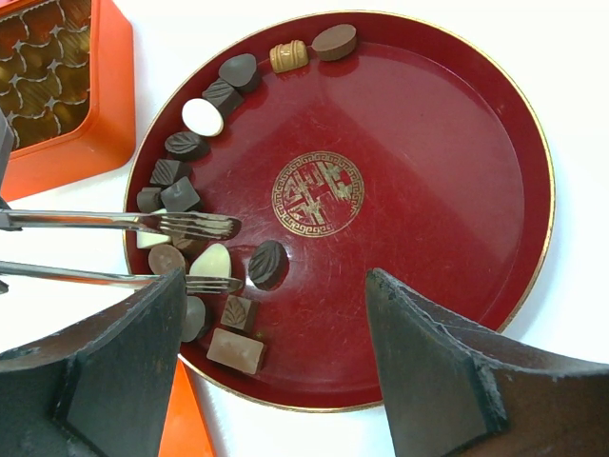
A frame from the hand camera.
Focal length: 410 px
**Question:** For horizontal centring in the photo, must the chocolate at (182, 195) travel left or right?
**Answer:** Right

**Question:** Would the round dark-red plate at (410, 248) require a move to the left to line up with the stationary gripper?
**Answer:** Yes

